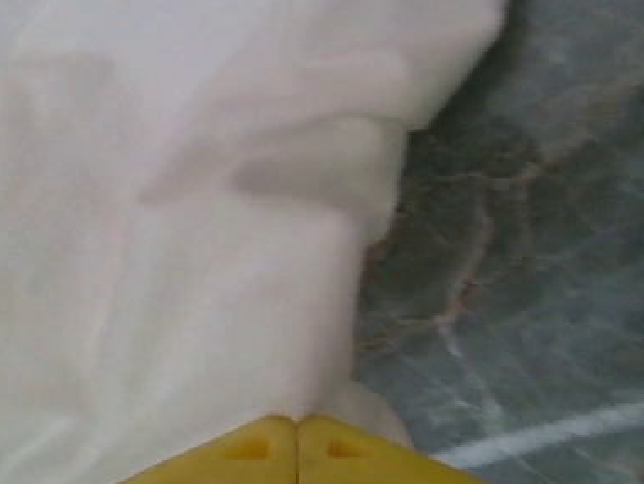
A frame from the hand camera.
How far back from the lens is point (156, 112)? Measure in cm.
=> 17.6 cm
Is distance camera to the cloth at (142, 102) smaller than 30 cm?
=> Yep
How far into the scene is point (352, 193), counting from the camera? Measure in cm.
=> 13.9 cm
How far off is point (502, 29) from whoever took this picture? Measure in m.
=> 0.138 m
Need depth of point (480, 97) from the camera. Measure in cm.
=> 14.4 cm
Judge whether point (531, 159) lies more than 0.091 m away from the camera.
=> Yep
